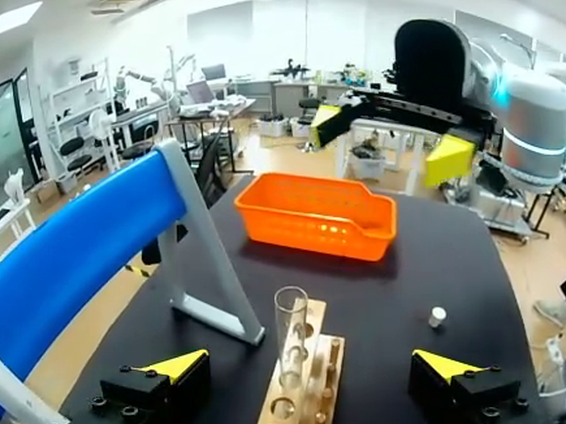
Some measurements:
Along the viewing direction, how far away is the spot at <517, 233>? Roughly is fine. 1.7 m.
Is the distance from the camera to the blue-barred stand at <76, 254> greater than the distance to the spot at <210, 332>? No.
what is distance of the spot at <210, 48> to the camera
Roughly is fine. 5.1 m.
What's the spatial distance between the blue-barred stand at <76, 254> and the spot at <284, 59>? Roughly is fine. 5.5 m.
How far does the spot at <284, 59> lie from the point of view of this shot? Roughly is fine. 4.7 m.
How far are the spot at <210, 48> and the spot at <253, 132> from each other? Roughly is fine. 2.8 m.
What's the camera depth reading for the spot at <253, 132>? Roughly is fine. 4.1 m.
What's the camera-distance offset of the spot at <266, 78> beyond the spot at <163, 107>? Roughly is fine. 2.0 m.
